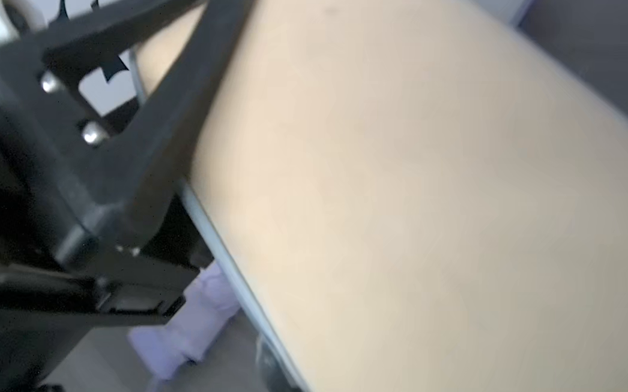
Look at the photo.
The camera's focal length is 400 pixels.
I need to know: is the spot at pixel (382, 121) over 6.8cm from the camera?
Yep.
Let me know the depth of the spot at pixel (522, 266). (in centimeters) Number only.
8.3
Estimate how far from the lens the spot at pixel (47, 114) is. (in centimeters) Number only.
8.0
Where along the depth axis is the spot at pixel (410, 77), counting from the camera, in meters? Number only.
0.093
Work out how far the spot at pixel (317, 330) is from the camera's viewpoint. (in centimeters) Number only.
8.4
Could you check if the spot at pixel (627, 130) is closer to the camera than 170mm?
Yep.
